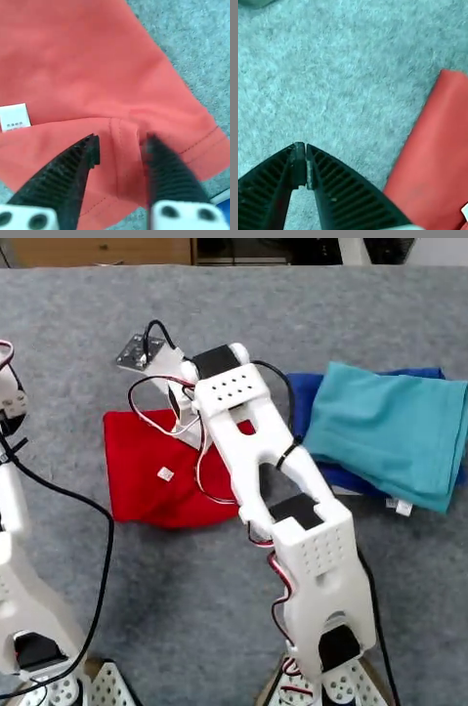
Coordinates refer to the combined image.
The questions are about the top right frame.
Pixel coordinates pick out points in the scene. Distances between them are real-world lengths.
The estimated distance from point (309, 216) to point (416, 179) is 95 mm.
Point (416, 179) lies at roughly 243 mm from the camera.
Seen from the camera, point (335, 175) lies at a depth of 109 mm.
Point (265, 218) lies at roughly 85 mm from the camera.
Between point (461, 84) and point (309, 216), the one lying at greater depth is point (309, 216).
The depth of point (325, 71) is 209 mm.
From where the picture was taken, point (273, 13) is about 191 mm away.
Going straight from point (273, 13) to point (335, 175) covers 131 mm.
